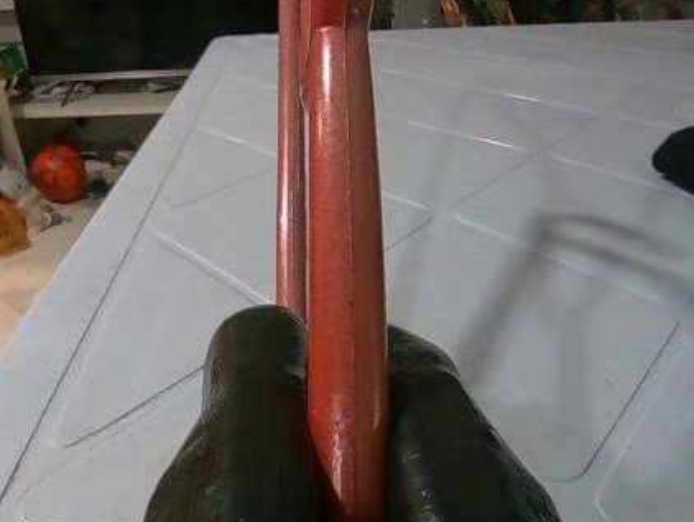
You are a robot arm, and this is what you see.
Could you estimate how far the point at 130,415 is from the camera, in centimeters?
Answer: 18.2 centimeters
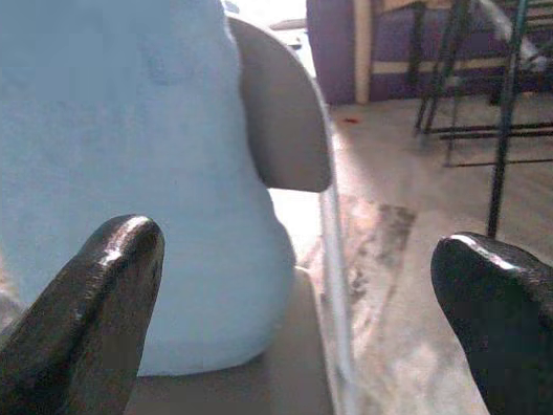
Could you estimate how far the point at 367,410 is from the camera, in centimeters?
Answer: 81.6 centimeters
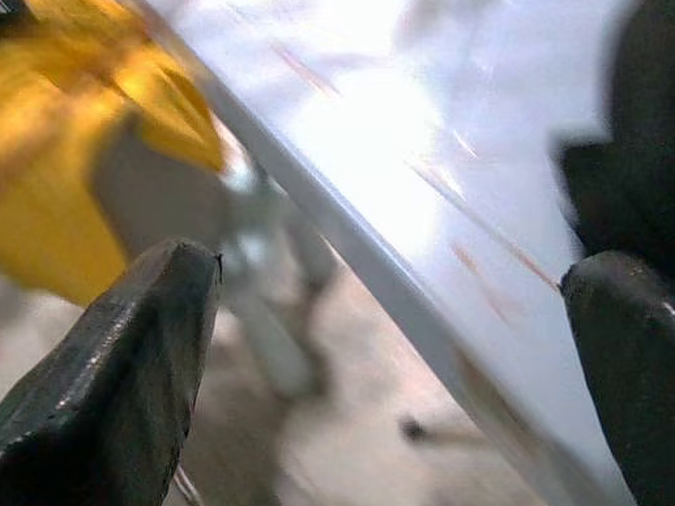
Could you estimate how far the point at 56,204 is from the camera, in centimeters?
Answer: 61.2 centimeters
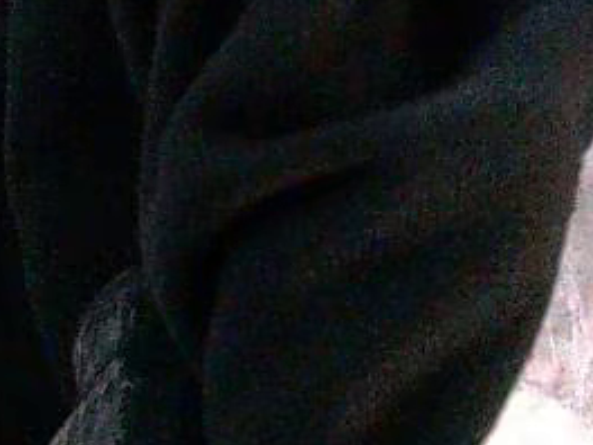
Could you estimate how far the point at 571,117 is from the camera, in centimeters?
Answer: 6.5 centimeters
